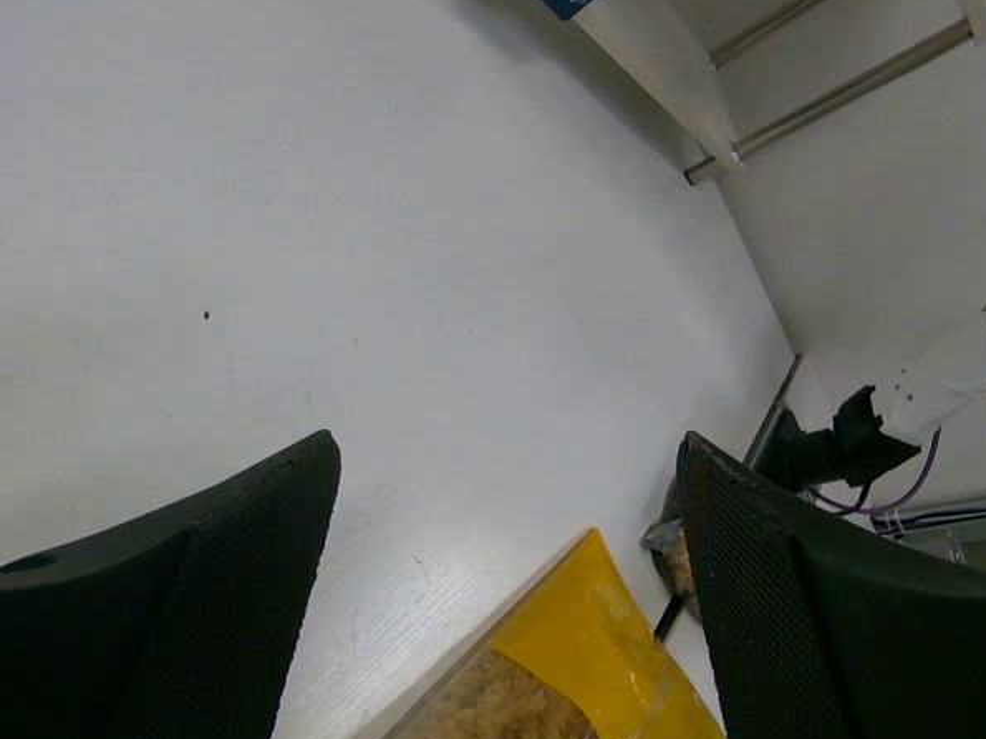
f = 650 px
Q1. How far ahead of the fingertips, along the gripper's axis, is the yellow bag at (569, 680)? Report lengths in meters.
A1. 0.007 meters

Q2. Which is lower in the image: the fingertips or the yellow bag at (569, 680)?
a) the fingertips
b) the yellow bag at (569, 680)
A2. b)

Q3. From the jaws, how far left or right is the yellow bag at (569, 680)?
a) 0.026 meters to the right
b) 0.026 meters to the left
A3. a)

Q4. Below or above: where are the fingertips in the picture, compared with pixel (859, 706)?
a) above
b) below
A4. a)

